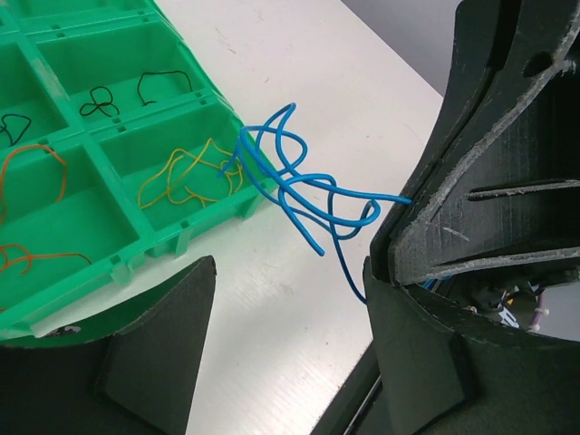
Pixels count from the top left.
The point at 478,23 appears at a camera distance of 0.14 m.
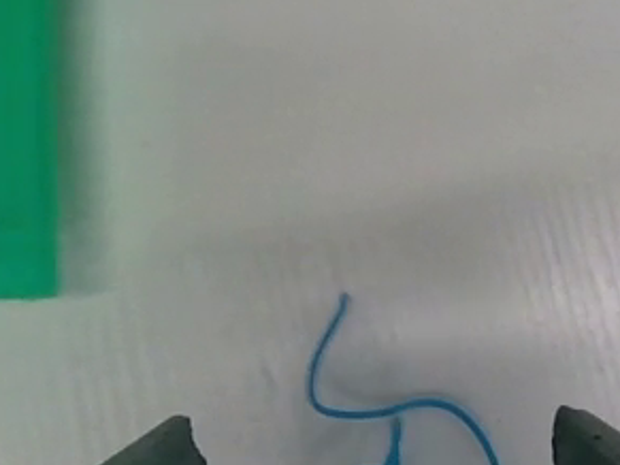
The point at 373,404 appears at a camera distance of 0.21 m.
